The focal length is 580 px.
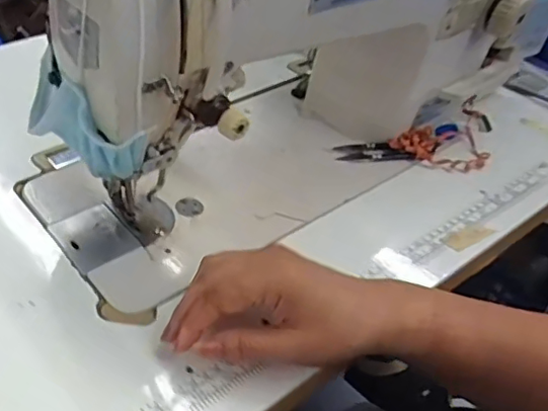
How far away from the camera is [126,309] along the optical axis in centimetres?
41.5

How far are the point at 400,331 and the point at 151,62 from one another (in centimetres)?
22.3

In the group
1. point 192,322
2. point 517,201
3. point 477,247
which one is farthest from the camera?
point 517,201

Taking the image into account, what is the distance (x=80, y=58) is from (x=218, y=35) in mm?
89

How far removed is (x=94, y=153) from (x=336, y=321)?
0.195 metres

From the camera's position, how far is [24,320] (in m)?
0.383

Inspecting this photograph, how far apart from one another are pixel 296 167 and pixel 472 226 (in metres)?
0.164

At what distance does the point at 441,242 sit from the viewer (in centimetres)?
52.6

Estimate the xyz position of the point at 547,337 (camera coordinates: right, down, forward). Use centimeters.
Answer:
(17.0, 8.5, 40.7)

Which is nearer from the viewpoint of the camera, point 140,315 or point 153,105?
point 153,105

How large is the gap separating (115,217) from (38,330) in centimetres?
12.6

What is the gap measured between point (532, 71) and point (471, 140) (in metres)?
0.166

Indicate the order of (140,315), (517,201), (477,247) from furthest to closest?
(517,201) > (477,247) > (140,315)

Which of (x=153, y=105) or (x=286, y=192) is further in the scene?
(x=286, y=192)

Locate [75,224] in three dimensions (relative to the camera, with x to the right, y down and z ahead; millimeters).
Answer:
(-164, 16, 460)

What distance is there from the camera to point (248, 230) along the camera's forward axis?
0.505 meters

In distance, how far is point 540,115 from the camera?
2.324 ft

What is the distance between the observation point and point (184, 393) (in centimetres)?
37.0

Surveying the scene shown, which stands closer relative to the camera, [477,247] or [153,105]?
[153,105]

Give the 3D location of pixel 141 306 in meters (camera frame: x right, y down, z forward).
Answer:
(-0.099, 0.075, 0.421)

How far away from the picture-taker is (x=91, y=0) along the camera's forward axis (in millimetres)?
316

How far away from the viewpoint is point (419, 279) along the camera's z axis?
0.492m

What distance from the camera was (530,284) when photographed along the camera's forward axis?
1.094 metres
